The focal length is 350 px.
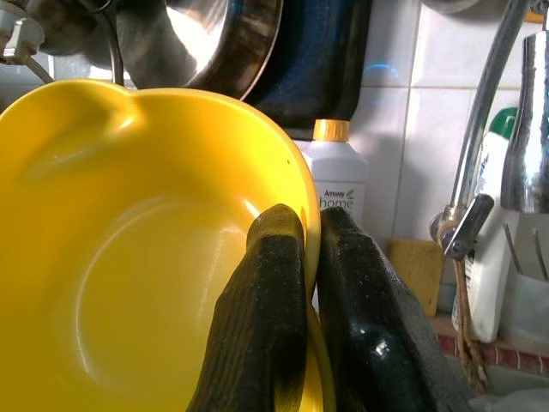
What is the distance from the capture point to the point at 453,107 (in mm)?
403

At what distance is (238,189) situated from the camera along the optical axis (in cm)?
13.7

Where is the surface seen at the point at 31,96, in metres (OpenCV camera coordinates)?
(-0.086, -0.036, 0.122)

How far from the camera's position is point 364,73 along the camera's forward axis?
1.414 feet

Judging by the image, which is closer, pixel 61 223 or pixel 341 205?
pixel 61 223

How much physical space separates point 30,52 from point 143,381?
38.9 cm

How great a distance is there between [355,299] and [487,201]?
328 mm

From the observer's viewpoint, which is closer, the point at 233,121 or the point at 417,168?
the point at 233,121

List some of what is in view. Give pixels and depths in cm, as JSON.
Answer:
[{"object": "bowl", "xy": [129, 258], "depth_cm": 15.0}]

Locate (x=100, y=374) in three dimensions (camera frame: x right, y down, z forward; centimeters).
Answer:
(-6.9, 7.0, 13.6)

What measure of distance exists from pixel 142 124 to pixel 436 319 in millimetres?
401

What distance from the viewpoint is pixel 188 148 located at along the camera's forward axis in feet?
0.441

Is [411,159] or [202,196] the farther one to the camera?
[411,159]

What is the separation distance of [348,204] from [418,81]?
0.581ft

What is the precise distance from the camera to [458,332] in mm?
366

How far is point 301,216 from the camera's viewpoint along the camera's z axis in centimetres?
9.2

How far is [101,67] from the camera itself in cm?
55.5

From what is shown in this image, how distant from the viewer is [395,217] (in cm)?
43.9
